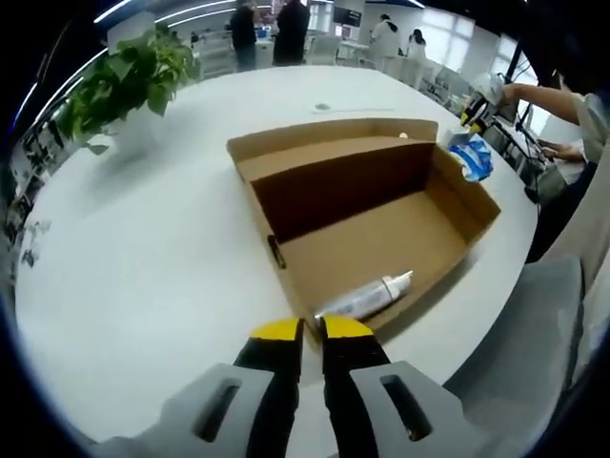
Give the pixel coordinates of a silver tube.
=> 362,298
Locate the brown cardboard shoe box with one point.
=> 381,238
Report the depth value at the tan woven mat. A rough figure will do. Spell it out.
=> no tan woven mat in view
